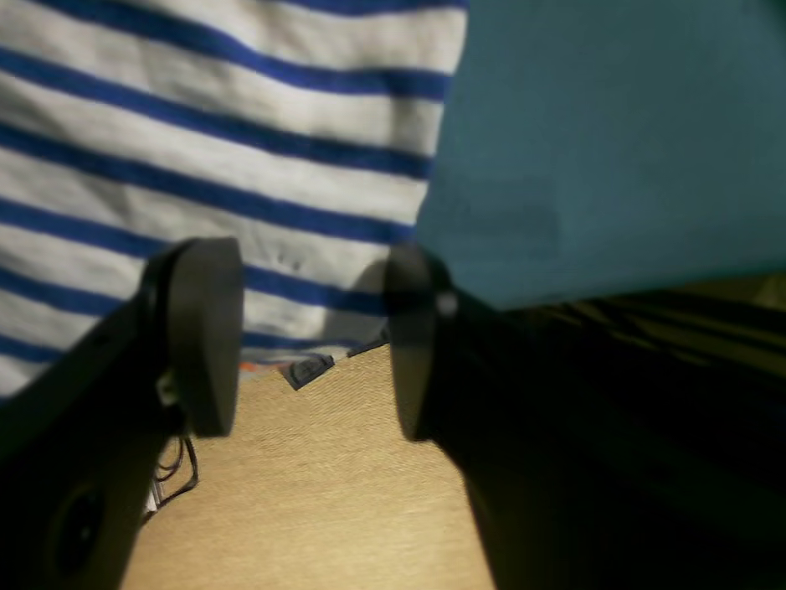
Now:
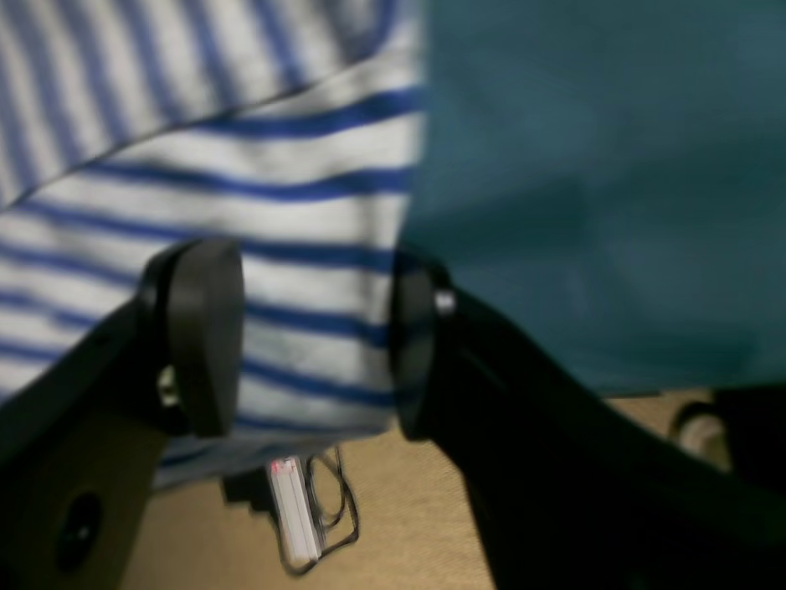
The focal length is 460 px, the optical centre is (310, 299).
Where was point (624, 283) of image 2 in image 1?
[561, 207]
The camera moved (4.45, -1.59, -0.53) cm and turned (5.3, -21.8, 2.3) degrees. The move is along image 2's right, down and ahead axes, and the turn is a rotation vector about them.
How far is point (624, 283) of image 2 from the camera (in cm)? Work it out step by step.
Same point in image 1: (561, 207)
Lens distortion: small
With the camera's turn undone = (561, 207) rotated by (-5.3, 21.8, -2.3) degrees = (852, 208)
Disparity in x = 852 - 624 = 228 px
Pixels from centre = 852 - 310 = 542 px
Depth = (focal length * move right - pixels from centre * move ahead) / disparity = (460 * 4.45 - 542 * (-0.53)) / 228 = (2047 - (-287.26)) / 228 = 2334.26 / 228 = 10.2 cm
